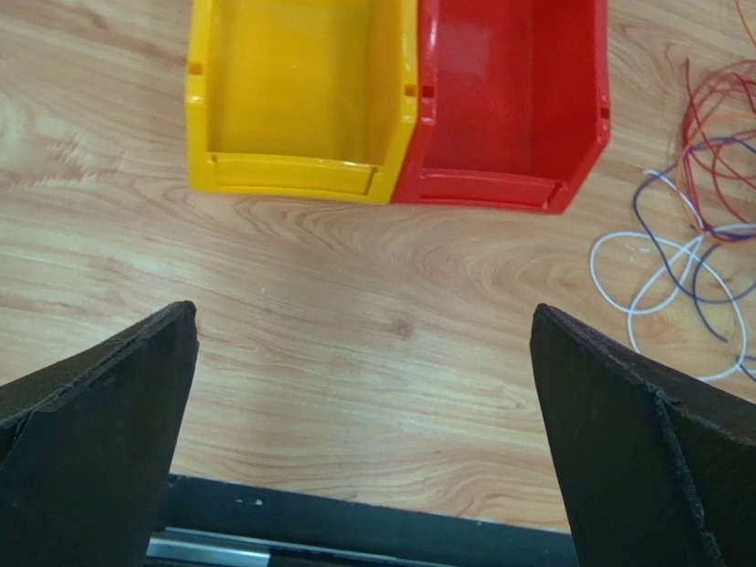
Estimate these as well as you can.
1. From fingertips to the yellow bin at pixel [303, 87], what's the distance in centimeters? Write numbers in words.
Twenty-seven centimetres.
2. If we only count the gripper's forward direction, how far is the red plastic bin at pixel [510, 135] from the fingertips in centimeters? Write numbers in words.
Twenty-five centimetres.
3. The red plastic bin at pixel [510, 135], relative to the gripper: left side or right side?
Right.
